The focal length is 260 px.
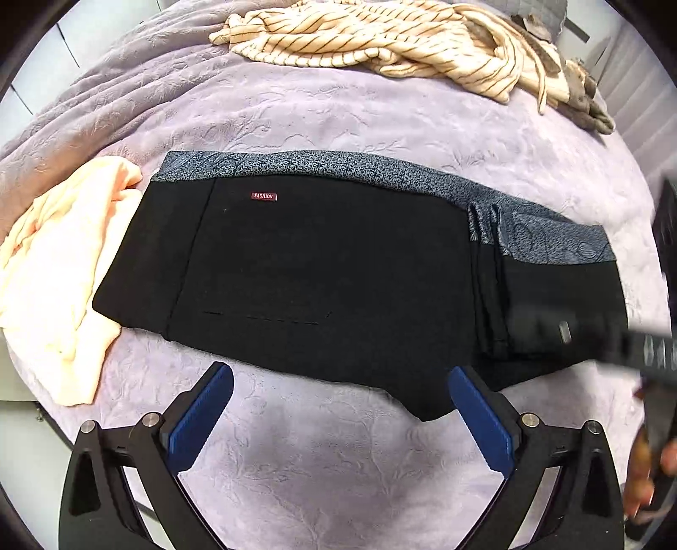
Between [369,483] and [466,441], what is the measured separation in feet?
0.298

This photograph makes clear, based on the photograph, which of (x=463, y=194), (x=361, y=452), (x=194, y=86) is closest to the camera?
(x=361, y=452)

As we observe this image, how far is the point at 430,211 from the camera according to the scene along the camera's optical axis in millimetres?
222

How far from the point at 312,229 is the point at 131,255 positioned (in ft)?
0.610

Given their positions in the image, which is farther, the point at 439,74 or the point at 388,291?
the point at 439,74

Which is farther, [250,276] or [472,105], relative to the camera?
[472,105]

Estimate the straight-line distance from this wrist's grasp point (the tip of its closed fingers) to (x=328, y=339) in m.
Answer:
0.063

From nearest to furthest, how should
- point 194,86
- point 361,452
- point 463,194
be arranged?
point 361,452, point 463,194, point 194,86

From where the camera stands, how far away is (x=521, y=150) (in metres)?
0.264

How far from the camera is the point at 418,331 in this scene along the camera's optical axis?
19.4 centimetres

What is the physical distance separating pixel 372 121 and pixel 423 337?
9.56 inches

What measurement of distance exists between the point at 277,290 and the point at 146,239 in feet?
0.496

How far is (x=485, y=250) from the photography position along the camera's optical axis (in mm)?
211

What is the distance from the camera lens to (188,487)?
15.6cm

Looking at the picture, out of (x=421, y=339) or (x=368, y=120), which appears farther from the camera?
(x=368, y=120)

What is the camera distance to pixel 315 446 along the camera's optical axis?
0.587 feet

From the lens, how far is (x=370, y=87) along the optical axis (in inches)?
10.95

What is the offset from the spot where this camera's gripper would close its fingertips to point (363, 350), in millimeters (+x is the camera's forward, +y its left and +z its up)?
(59, -18, -12)

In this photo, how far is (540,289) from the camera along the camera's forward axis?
0.189m

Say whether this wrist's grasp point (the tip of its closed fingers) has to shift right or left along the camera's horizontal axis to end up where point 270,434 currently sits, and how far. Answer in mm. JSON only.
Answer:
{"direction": "left", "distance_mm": 55}

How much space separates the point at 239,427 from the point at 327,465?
77 millimetres

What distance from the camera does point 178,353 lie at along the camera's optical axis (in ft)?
0.621

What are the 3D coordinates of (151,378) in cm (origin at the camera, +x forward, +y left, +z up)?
(18.1, 17.0, -8.1)

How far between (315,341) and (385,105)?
0.290 meters

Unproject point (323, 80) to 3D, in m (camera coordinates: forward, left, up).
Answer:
(0.280, 0.023, 0.288)

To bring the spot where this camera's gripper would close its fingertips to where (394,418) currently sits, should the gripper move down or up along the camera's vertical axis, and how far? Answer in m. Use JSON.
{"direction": "down", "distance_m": 0.069}

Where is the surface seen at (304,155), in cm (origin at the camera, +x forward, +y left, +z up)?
(21.4, 3.2, 11.9)
